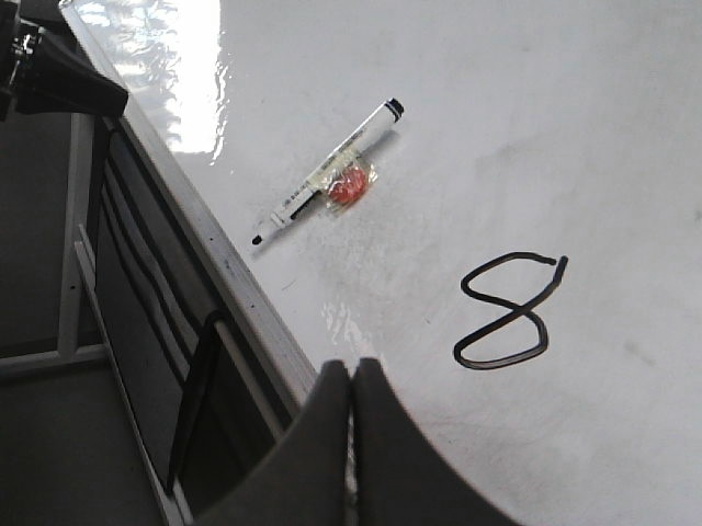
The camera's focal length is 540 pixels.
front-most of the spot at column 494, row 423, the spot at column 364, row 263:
The spot at column 494, row 423
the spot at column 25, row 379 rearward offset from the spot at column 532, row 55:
33.0 in
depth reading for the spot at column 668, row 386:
9.5 in
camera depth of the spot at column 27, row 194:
38.5 in
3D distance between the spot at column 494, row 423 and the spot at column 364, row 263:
4.9 in
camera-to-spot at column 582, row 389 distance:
10.1 in
